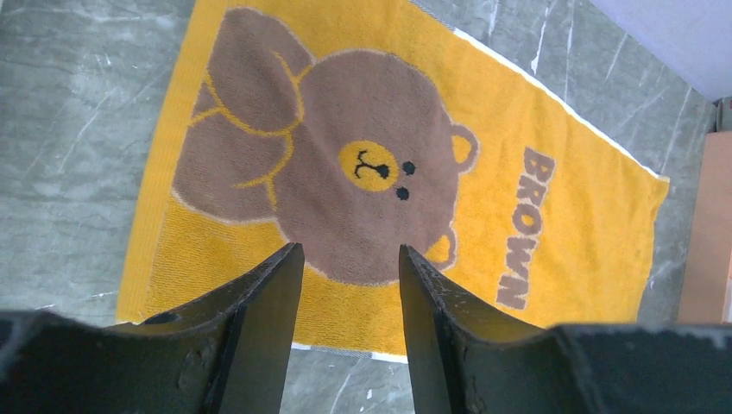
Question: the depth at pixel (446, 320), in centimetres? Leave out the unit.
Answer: 7.5

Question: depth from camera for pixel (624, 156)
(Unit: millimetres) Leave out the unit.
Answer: 398

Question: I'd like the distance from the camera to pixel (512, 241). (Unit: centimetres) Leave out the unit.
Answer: 32.1

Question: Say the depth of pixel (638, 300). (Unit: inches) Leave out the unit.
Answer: 16.6

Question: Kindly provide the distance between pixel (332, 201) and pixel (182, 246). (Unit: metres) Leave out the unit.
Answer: 0.092

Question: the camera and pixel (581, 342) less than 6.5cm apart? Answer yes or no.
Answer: Yes

